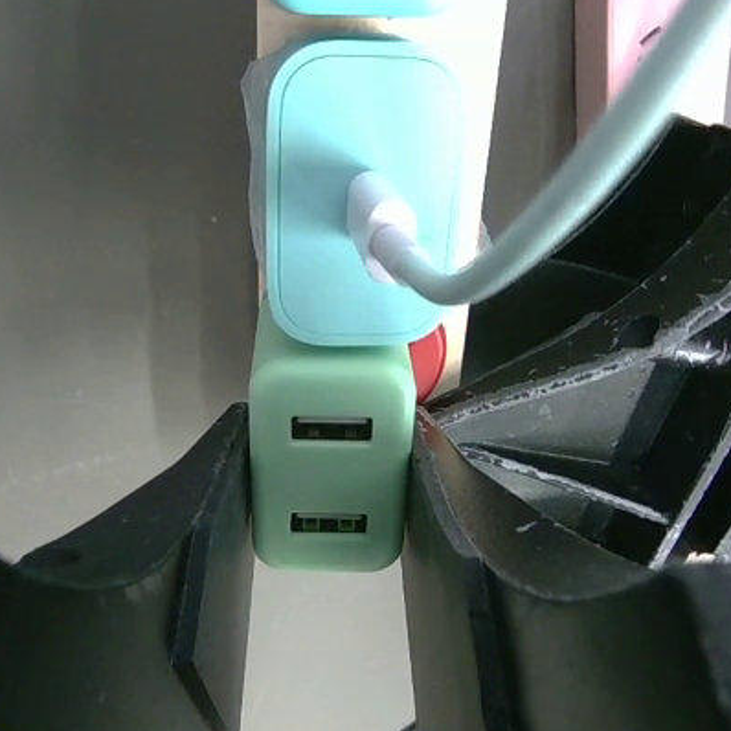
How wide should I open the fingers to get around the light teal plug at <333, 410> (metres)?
approximately 0.026 metres
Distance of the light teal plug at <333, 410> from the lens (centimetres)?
approximately 11.1 centimetres
